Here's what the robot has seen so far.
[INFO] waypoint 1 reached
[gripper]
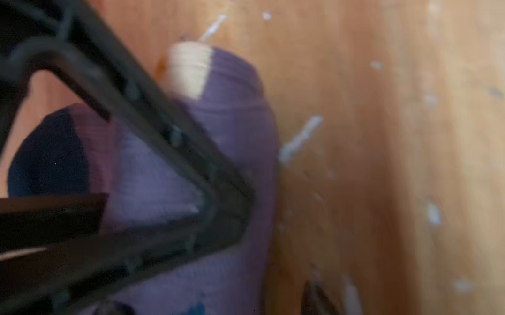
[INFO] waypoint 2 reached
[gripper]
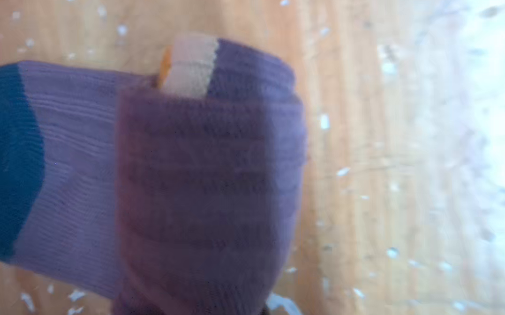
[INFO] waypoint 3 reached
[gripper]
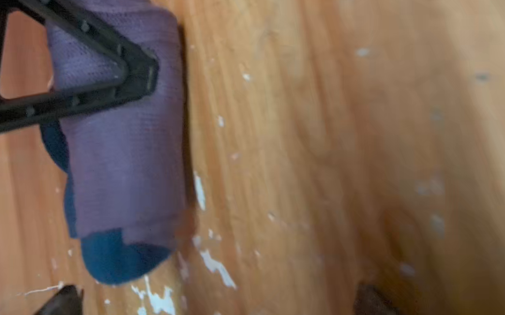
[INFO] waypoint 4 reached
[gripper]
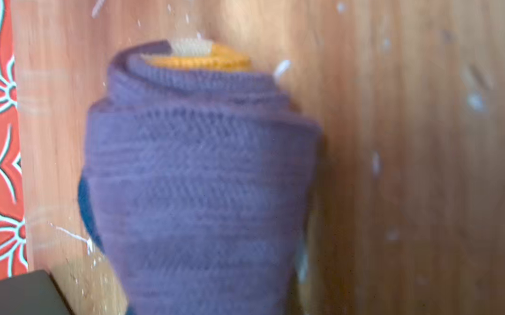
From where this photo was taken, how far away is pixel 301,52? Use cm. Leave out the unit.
8.7
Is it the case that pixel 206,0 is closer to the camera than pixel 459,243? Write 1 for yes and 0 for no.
0
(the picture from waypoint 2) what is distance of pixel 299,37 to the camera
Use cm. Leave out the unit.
9.5
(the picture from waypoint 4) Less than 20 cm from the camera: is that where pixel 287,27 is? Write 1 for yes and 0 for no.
1
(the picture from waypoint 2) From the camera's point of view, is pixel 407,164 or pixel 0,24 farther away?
pixel 0,24
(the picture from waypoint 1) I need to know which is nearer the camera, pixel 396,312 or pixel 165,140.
pixel 165,140
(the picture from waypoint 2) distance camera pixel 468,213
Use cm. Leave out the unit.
9.8
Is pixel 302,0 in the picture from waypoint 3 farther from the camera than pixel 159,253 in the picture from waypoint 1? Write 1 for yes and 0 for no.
1
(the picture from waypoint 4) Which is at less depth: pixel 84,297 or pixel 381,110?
pixel 381,110
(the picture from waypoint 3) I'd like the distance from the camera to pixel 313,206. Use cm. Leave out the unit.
11.5
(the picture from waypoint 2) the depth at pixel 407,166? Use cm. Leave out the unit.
9.8
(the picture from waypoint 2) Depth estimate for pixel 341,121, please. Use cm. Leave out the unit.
9.9
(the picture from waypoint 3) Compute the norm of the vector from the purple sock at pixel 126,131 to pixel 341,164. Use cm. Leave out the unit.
8.1
